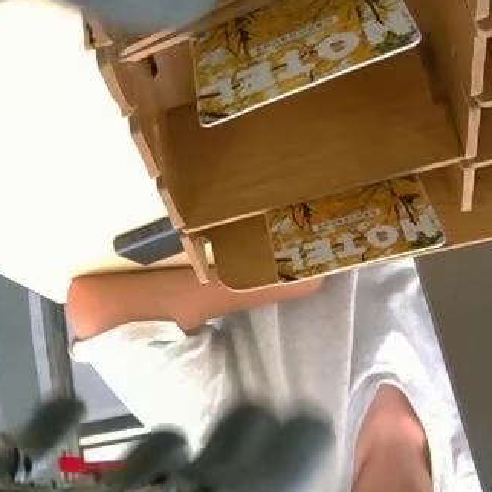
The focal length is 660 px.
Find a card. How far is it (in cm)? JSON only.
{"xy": [341, 23], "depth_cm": 15.4}
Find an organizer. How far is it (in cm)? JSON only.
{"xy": [440, 115], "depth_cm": 21.0}
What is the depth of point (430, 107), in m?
0.212
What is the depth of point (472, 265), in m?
0.368
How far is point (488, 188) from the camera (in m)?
0.226
